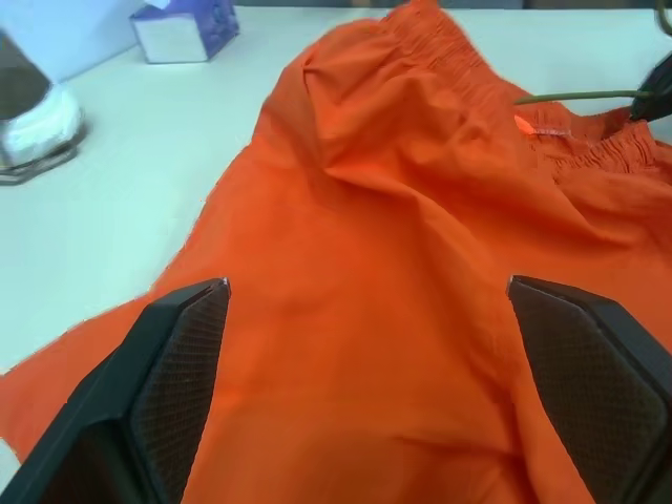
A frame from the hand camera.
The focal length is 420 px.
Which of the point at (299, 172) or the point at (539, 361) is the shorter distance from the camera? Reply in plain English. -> It looks like the point at (539, 361) is nearer.
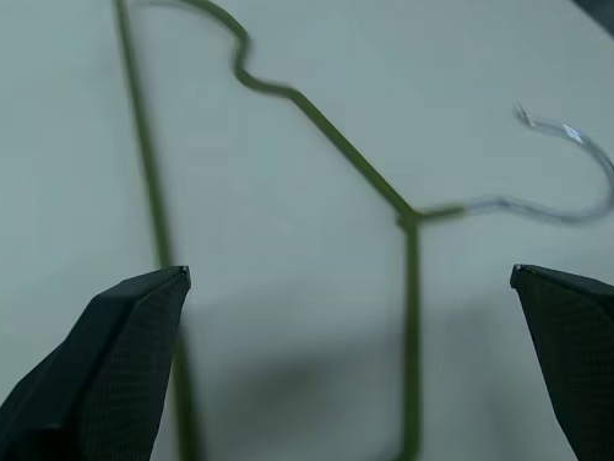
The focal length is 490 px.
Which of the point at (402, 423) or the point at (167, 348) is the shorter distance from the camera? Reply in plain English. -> It looks like the point at (167, 348) is nearer.
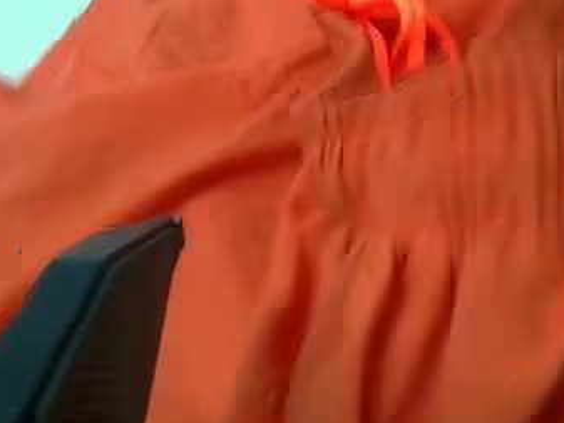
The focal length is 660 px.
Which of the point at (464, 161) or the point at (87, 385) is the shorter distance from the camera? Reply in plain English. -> It looks like the point at (87, 385) is nearer.
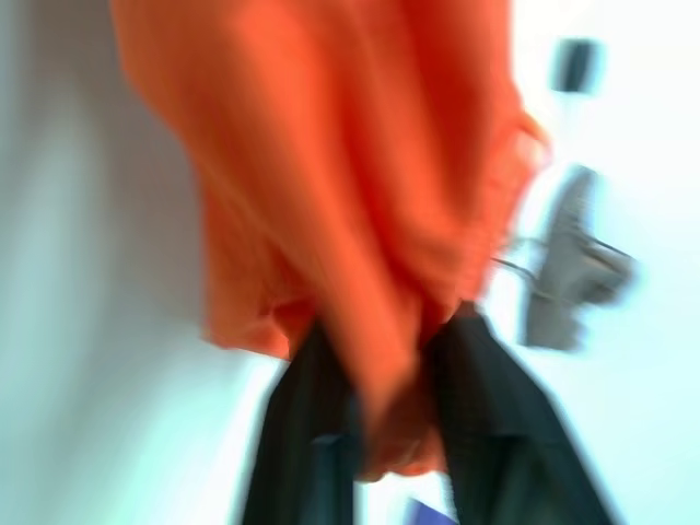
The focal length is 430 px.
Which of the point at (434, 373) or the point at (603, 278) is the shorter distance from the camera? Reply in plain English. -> It looks like the point at (434, 373) is nearer.
